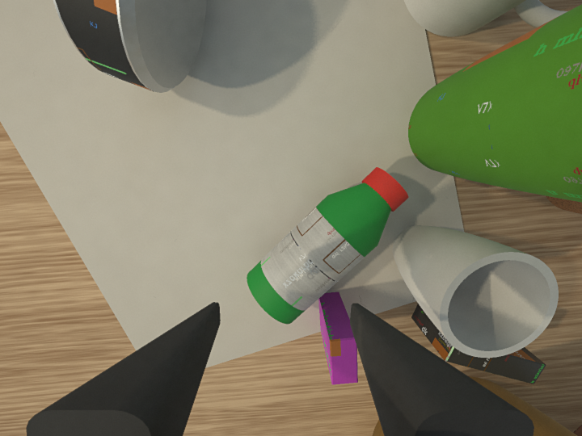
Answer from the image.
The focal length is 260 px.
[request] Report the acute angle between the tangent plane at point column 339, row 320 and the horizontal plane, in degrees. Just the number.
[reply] 90
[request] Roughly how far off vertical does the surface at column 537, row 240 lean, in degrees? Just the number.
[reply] 90
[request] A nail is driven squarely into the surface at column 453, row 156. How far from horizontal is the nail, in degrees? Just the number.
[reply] 3
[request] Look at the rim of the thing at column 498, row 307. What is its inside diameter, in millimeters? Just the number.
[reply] 52
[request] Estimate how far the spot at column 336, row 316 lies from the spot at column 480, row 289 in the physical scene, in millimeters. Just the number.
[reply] 97
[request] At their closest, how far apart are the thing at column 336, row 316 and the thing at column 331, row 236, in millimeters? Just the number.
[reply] 12
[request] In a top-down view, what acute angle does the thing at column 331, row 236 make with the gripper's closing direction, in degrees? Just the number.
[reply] 46
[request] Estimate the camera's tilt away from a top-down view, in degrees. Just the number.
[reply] 14
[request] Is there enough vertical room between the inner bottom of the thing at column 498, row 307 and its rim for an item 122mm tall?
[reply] No.
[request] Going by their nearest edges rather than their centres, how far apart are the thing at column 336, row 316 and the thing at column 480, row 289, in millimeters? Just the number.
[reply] 44
